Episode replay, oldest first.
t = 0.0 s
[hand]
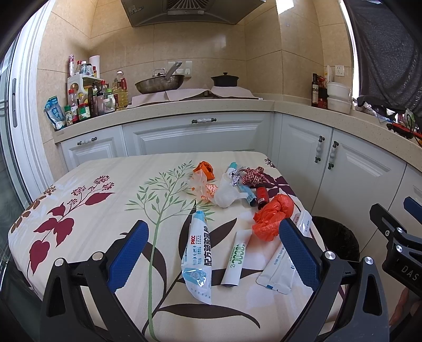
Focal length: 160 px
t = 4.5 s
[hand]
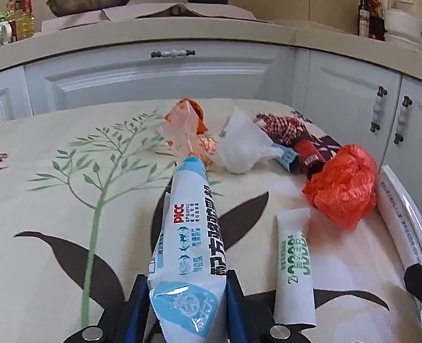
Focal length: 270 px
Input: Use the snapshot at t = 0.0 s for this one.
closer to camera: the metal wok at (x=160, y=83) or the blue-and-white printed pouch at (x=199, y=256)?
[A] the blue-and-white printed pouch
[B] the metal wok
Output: A
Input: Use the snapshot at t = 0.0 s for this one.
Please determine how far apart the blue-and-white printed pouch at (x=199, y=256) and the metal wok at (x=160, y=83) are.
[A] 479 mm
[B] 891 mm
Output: B
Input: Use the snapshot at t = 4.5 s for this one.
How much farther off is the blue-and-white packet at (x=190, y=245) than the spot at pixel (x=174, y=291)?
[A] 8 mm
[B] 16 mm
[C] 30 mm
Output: C
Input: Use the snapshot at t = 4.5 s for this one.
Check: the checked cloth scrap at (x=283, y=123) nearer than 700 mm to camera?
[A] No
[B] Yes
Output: B
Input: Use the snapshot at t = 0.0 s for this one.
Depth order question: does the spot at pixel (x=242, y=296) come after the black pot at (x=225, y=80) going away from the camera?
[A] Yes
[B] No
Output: B
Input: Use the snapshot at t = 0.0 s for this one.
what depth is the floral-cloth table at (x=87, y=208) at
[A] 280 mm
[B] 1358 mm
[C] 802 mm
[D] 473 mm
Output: A
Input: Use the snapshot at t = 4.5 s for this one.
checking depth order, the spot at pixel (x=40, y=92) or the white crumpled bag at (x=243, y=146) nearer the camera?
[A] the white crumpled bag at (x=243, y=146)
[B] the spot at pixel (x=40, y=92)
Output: A
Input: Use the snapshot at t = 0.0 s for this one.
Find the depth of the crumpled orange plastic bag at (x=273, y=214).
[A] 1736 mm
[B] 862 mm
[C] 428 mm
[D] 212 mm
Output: D
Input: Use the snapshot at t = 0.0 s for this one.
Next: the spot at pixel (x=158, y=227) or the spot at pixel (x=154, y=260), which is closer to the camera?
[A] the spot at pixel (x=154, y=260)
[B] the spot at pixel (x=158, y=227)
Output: A
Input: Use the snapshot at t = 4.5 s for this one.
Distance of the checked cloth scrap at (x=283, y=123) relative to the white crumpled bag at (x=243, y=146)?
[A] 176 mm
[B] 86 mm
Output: B
